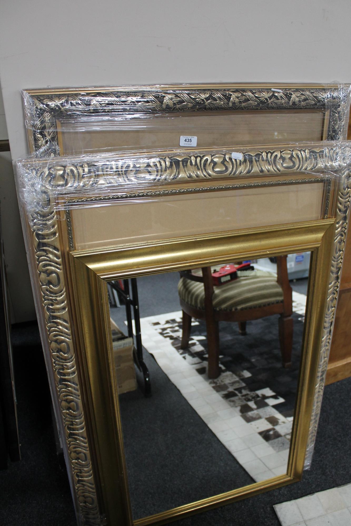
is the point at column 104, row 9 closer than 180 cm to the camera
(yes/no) yes
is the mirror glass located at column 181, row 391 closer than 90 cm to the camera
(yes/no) no
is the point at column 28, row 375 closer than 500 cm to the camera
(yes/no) yes
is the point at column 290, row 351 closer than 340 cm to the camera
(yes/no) yes
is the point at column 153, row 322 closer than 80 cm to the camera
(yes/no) no
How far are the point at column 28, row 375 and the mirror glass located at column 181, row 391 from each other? roughly 90.5 cm
